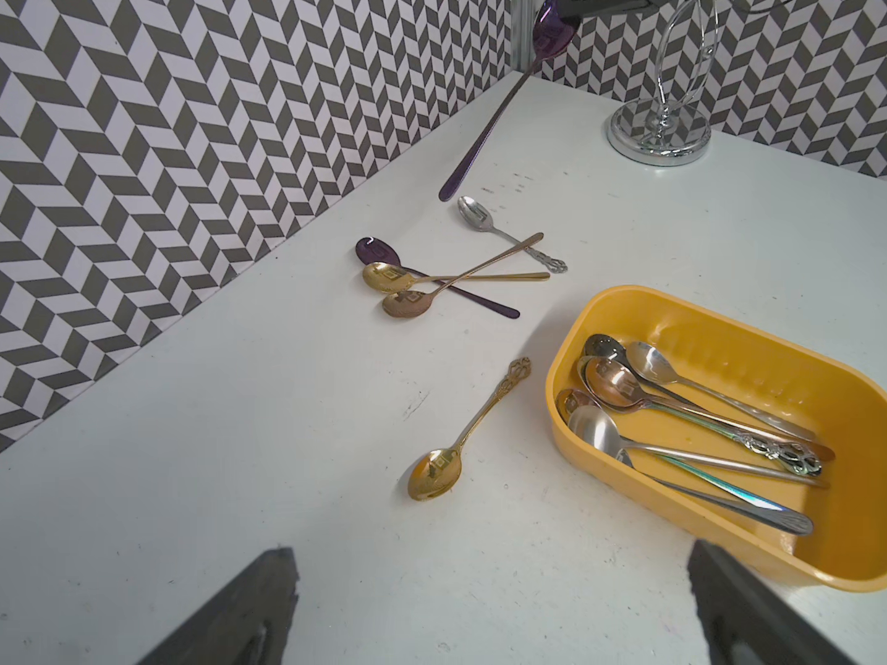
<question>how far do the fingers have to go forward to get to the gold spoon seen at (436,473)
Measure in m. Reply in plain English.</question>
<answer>To be level with the gold spoon seen at (436,473), the gripper must still advance 0.186 m.</answer>
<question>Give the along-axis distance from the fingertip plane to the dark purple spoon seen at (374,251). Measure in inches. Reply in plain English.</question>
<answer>The fingertips would draw even with the dark purple spoon seen at (374,251) after a forward move of 16.1 in.</answer>
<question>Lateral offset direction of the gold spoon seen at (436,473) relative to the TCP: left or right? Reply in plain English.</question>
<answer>The gold spoon seen at (436,473) is positioned to the gripper's left.</answer>
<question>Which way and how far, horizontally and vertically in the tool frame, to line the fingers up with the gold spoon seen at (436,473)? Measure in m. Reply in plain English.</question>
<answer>The alignment correction needed for the gold spoon seen at (436,473) in gripper coordinates is 0.020 m to the left and 0.173 m down.</answer>
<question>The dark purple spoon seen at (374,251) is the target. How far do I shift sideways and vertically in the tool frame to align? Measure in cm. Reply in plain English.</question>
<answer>To center the dark purple spoon seen at (374,251) on the tool axis, the gripper moves 10.1 cm to the left and 7.2 cm down.</answer>
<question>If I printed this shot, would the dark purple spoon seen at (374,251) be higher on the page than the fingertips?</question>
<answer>Yes.</answer>
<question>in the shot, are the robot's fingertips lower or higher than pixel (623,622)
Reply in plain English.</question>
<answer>The robot's fingertips are higher in the shot.</answer>
